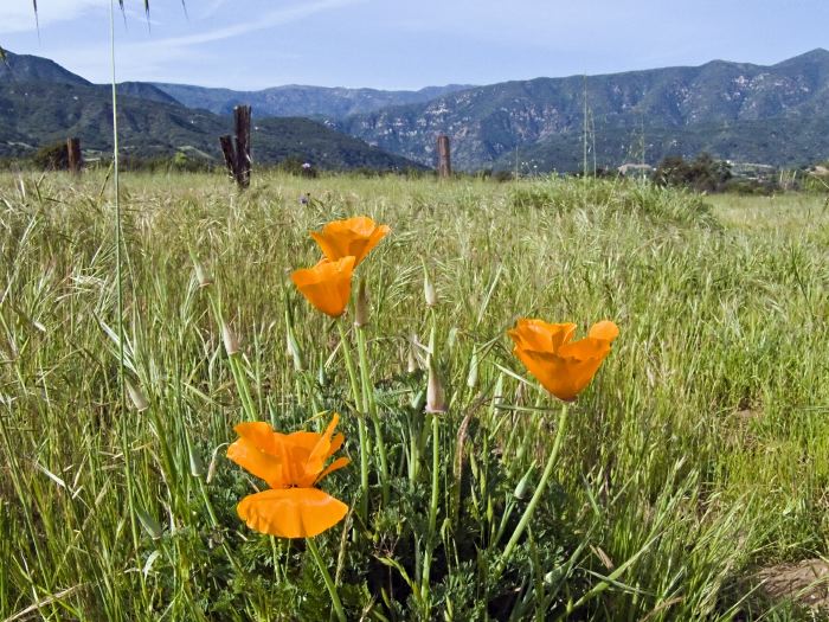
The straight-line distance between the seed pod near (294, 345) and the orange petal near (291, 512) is 153 mm.
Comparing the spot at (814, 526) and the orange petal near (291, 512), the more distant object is the spot at (814, 526).
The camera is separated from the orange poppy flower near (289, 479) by 454 mm.
